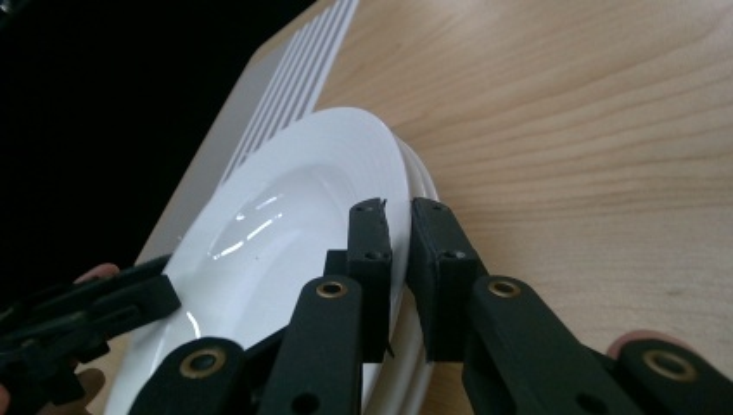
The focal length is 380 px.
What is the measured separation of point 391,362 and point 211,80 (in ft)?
3.961

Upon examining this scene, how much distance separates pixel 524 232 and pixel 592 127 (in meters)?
0.051

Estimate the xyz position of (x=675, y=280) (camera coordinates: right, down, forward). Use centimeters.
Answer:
(8.9, 2.1, 10.8)

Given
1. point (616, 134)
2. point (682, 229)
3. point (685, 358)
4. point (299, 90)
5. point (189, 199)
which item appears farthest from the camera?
point (189, 199)

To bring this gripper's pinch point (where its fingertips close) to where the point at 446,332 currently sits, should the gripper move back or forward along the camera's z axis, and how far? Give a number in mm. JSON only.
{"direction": "back", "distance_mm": 34}

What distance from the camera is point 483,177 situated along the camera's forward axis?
0.175 metres

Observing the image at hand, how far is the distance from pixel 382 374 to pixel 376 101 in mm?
227

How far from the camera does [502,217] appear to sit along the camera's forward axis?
0.158 m

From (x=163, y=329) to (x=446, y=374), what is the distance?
0.168m

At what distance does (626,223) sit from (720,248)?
2.4cm

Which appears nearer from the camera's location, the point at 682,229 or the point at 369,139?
the point at 682,229

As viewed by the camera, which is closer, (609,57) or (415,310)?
(415,310)

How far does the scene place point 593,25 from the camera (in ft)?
0.578

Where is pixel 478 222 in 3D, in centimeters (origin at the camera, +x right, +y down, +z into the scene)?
(4.9, 0.7, 16.5)

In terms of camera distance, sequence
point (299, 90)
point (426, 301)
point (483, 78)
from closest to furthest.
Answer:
1. point (426, 301)
2. point (483, 78)
3. point (299, 90)

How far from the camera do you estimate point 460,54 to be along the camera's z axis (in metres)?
0.238

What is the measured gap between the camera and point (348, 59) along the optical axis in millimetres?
362

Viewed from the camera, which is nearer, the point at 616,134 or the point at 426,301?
the point at 426,301

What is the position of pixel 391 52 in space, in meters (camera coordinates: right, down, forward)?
(0.021, -0.126, 0.306)

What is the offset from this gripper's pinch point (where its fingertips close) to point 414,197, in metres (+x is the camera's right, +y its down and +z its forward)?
(0.006, -0.009, 0.002)

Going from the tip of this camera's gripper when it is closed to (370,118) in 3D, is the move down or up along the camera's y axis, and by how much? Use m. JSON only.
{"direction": "up", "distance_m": 0.046}

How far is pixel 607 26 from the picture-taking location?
6.70 inches

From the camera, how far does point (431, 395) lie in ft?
0.457

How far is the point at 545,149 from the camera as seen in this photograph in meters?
0.160

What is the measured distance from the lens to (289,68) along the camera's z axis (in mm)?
483

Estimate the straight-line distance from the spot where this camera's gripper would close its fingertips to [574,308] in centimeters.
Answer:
6.6

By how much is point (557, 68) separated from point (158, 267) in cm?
26.1
